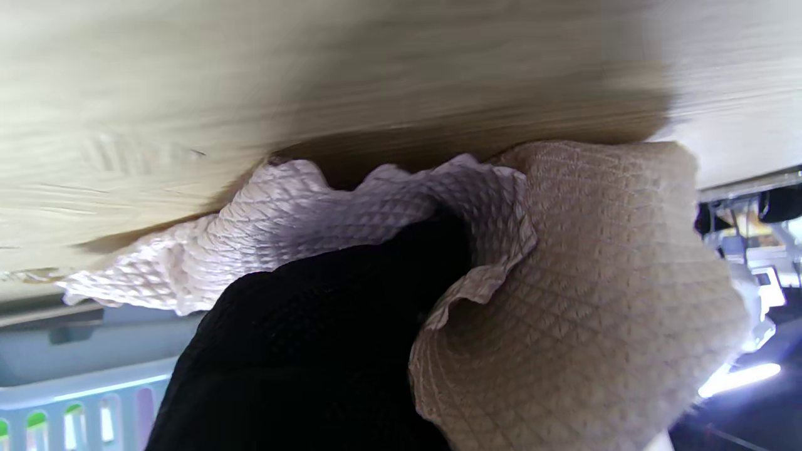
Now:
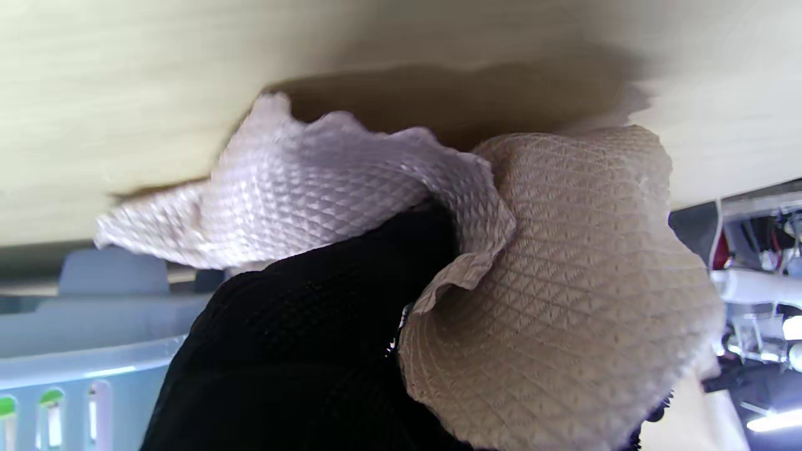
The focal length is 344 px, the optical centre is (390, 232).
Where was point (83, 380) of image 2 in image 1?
[98, 394]
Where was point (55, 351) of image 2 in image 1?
[77, 374]
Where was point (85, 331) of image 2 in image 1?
[98, 357]
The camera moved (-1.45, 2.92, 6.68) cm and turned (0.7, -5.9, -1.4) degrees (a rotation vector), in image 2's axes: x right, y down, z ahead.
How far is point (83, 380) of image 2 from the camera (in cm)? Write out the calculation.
In image 1: (98, 394)
Lens distortion: small
Corrected for the turn = (98, 394) rotated by (-0.7, 5.9, 1.4) degrees = (149, 380)
Parallax in x = 149 − 83 = 66 px
Pixels from centre = 149 − 390 = -241 px
Depth = (focal length × move right − pixels from centre × move ahead) ÷ parallax = (344 × (-1.45) − (-241) × 6.68) ÷ 66 = (-498.8 − (-1609.88)) ÷ 66 = 1111.08 ÷ 66 = 16.8 cm
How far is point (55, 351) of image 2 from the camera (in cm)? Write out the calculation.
In image 1: (77, 374)
Lens distortion: small
Corrected for the turn = (77, 374) rotated by (-0.7, 5.9, 1.4) degrees = (132, 360)
Parallax in x = 132 − 55 = 77 px
Pixels from centre = 132 − 390 = -258 px
Depth = (focal length × move right − pixels from centre × move ahead) ÷ parallax = (344 × (-1.45) − (-258) × 6.68) ÷ 77 = (-498.8 − (-1723.44)) ÷ 77 = 1224.64 ÷ 77 = 15.9 cm
